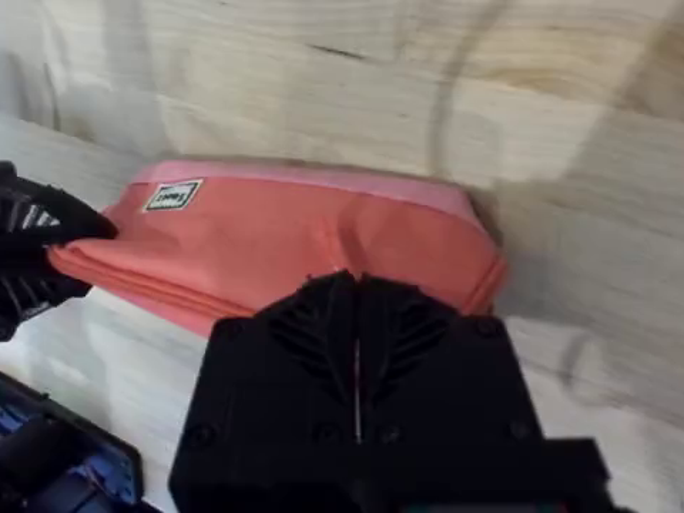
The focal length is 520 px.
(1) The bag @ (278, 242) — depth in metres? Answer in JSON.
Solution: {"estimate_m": 0.236}
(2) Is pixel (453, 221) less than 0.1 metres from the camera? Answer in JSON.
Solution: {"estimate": false}
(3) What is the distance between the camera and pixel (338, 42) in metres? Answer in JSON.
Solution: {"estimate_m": 0.251}
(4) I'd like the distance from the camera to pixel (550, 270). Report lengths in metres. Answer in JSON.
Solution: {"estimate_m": 0.246}
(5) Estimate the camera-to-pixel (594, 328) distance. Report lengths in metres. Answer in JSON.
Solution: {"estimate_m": 0.248}
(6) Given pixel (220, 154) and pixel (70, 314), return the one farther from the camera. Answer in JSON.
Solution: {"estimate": "pixel (70, 314)"}
